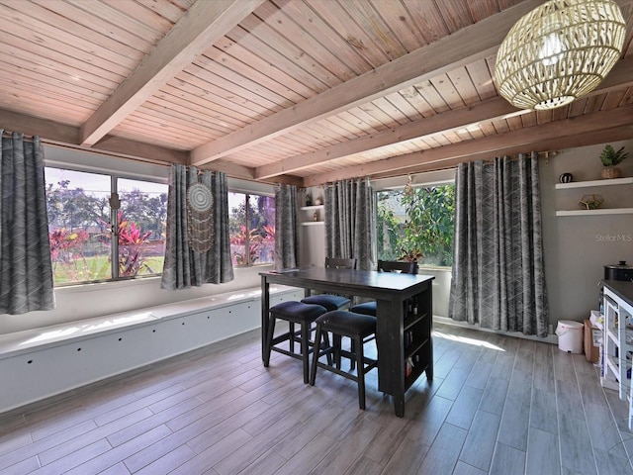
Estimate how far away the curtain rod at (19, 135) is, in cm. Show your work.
Opposite edges: (0, 133), (33, 139)
Actual size: about 29.1 cm
Apparent size = sqrt((33 - 0)^2 + (139 - 133)^2) = 34 px
Focal length: about 280 px
Depth = focal length * actual size / apparent size = 280 * 29.1 / 34 = 239.6 cm
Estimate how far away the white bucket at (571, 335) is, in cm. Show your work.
Opposite edges: (569, 320), (569, 352)
Actual size: about 34.2 cm
Apparent size = 352 - 320 = 32 px
Depth = focal length * actual size / apparent size = 280 * 34.2 / 32 = 299.2 cm
